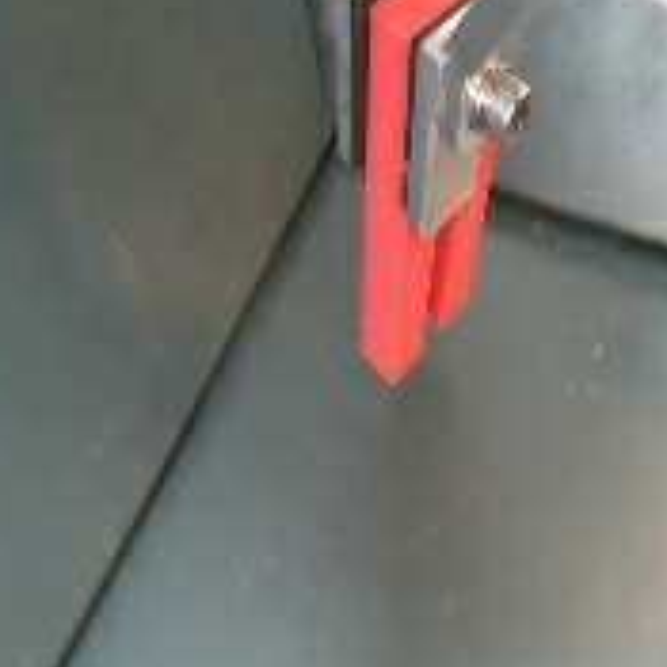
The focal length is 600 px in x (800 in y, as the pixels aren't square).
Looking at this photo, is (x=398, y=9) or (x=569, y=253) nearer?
(x=398, y=9)

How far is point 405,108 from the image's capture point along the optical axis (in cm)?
12.5

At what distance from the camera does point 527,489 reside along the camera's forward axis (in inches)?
8.06

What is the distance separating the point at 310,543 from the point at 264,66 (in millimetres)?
150

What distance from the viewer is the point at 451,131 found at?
11.4cm

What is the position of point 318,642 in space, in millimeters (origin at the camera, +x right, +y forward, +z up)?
(-4, 189, -71)

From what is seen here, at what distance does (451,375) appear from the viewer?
0.743ft

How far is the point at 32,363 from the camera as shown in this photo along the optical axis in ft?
0.61

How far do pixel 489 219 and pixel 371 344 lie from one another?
9.3 cm

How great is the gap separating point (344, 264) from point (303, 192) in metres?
0.03

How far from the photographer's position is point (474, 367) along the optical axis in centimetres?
22.7

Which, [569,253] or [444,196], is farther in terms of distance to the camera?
[569,253]

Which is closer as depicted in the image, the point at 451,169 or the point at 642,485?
the point at 451,169

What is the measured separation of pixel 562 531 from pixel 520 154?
120mm

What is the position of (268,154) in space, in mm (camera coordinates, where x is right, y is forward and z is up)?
(-27, 252, 57)

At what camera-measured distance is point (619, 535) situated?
0.20m

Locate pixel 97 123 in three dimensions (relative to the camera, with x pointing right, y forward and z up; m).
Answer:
(-0.081, 0.207, 0.054)

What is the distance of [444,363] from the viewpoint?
0.752ft

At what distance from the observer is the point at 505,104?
106 millimetres

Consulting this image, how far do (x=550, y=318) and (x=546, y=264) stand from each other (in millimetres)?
21

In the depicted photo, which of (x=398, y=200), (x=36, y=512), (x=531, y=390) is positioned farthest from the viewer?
(x=531, y=390)

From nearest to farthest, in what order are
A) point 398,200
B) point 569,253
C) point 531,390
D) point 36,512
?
1. point 398,200
2. point 36,512
3. point 531,390
4. point 569,253

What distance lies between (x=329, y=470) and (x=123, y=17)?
0.14 meters
